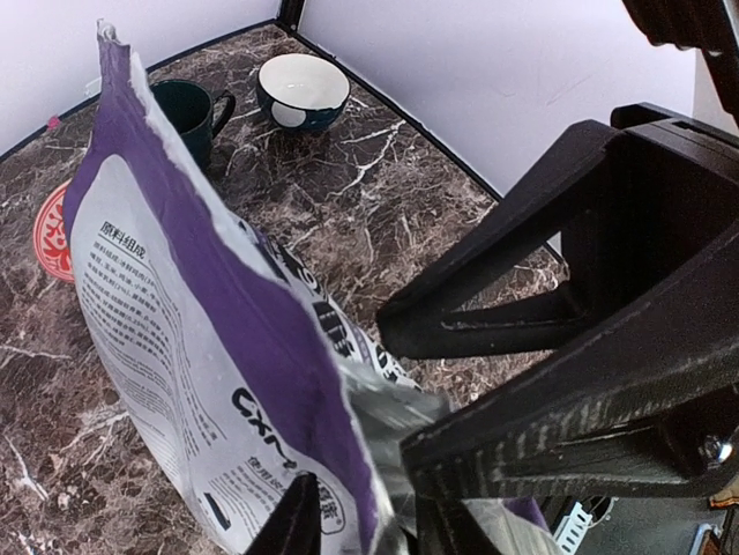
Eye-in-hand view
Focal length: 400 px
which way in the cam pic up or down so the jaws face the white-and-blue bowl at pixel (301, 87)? up
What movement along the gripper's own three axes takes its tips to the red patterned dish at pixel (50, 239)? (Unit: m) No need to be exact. left 0.29 m, then up 0.00 m, then forward 0.22 m
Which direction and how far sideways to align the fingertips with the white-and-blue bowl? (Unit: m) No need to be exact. left 0.07 m
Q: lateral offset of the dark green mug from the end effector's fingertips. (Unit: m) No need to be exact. left 0.19 m
